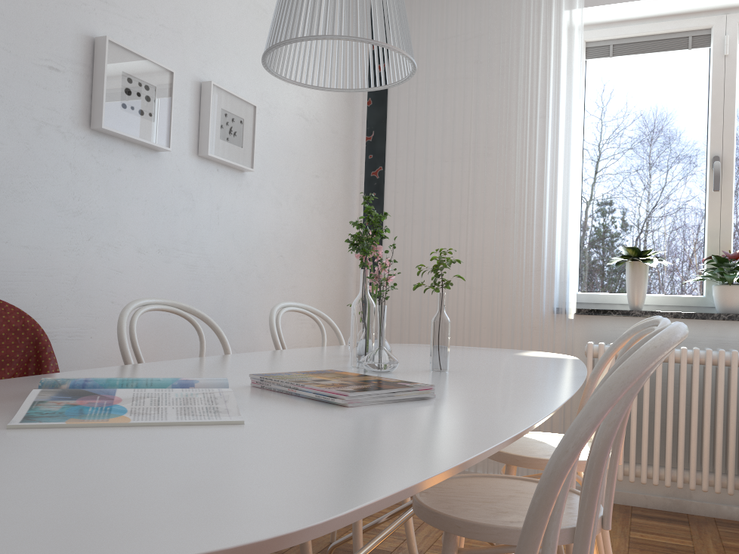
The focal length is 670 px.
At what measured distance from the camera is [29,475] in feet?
1.86

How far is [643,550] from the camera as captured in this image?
259 cm

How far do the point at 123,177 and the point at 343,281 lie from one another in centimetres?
169

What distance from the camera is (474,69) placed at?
3.54m

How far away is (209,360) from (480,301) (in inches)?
82.3

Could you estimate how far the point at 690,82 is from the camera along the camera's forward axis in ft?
11.3

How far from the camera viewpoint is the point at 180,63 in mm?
2366

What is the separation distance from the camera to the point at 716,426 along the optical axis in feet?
9.47

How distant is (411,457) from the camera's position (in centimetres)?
68

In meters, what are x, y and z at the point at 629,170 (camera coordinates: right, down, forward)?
(1.36, -0.56, 3.52)

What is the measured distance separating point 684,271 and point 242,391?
292 centimetres

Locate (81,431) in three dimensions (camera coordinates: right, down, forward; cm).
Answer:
(-32, 17, 75)

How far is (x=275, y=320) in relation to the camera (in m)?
2.28

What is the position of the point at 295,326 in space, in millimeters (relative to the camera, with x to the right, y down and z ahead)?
(-352, 236, 3160)

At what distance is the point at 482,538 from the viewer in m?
1.26

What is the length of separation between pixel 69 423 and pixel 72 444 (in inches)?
3.8

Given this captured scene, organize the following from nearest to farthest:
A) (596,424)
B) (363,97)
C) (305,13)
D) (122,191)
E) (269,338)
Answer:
(596,424) → (305,13) → (122,191) → (269,338) → (363,97)

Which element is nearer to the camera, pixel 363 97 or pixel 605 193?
pixel 605 193

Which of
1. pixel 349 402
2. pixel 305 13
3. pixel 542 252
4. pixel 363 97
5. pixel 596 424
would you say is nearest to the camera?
pixel 596 424

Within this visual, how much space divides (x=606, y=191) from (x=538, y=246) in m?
0.55

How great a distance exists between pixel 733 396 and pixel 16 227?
2795mm

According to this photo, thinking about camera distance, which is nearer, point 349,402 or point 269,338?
point 349,402

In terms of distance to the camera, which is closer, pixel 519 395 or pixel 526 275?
pixel 519 395
